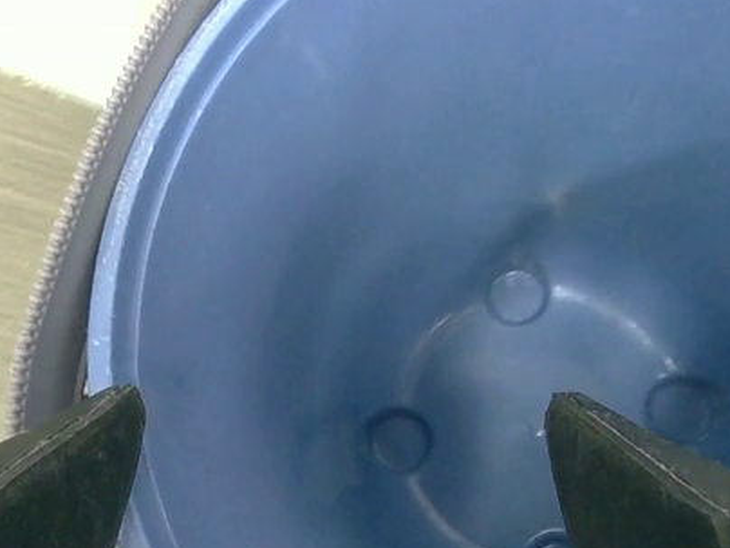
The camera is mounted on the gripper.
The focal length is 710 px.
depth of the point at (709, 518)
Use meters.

0.082 meters

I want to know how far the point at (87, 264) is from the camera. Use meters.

0.163 meters

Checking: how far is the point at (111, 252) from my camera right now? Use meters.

0.162 meters

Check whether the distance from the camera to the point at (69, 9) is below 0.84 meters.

Yes

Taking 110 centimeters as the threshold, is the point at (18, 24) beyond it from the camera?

No

